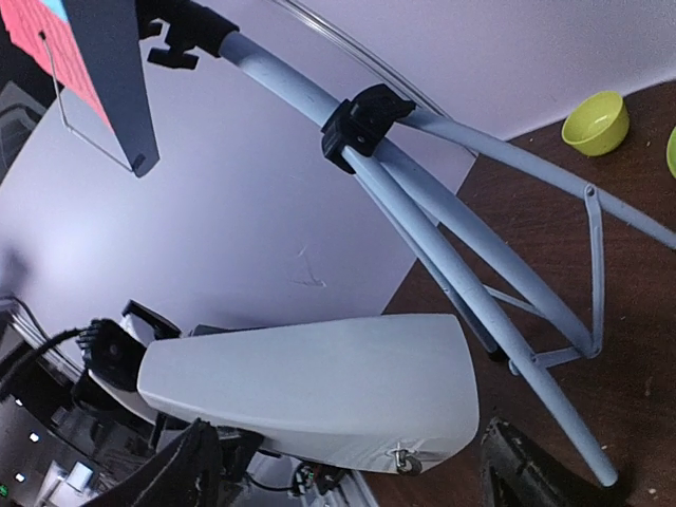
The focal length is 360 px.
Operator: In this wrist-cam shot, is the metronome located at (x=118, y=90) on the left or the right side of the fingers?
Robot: left
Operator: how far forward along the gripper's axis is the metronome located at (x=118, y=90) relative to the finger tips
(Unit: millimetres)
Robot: 140 mm
